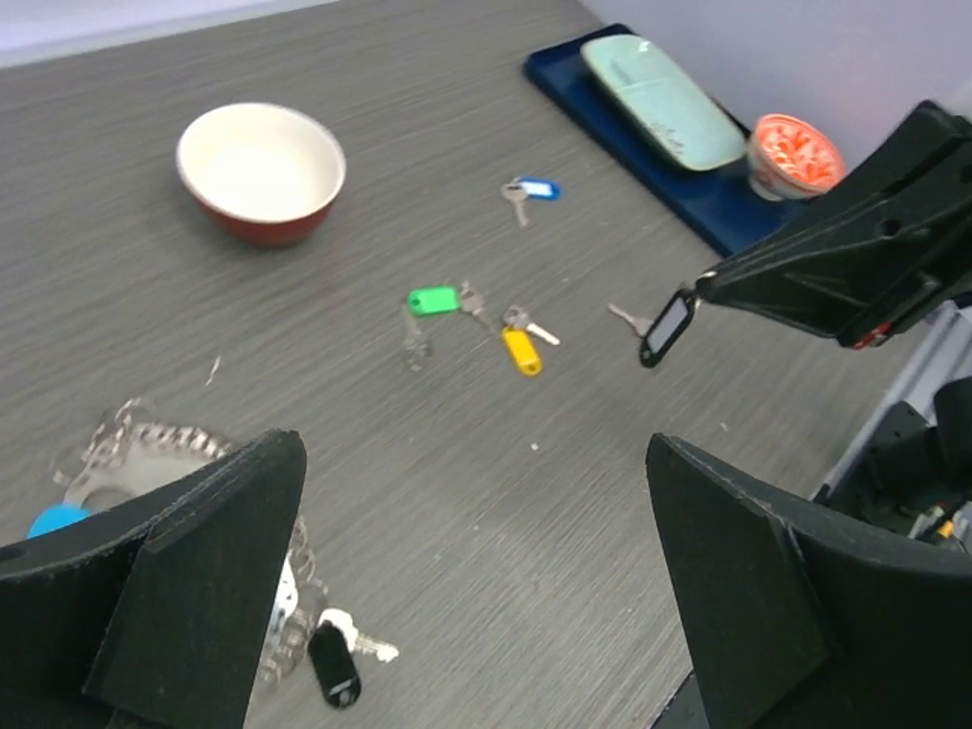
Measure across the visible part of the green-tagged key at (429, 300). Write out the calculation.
True size ≈ 4.1 cm
Opposite edges: (409, 304), (457, 297)
Size in pixels = √((457 - 409)² + (304 - 297)²) = 49 px
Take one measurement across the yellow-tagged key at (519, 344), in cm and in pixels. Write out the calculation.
True size ≈ 4.4 cm
Opposite edges: (511, 328), (534, 374)
Size in pixels = √((534 - 511)² + (374 - 328)²) = 51 px
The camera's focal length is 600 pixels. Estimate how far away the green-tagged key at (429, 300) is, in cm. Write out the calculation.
Distance from the camera = focal length × true size / size in pixels = 600 × 4.1 / 49 = 50.2 cm
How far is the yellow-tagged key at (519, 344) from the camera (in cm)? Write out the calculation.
Distance from the camera = focal length × true size / size in pixels = 600 × 4.4 / 51 = 51.8 cm
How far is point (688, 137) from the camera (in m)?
0.699
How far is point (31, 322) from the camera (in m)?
0.392
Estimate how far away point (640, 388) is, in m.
0.518
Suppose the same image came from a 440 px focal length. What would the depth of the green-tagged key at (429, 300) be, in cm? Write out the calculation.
Distance from the camera = focal length × true size / size in pixels = 440 × 4.1 / 49 = 36.8 cm
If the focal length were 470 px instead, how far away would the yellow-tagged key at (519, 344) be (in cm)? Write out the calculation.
Distance from the camera = focal length × true size / size in pixels = 470 × 4.4 / 51 = 40.5 cm
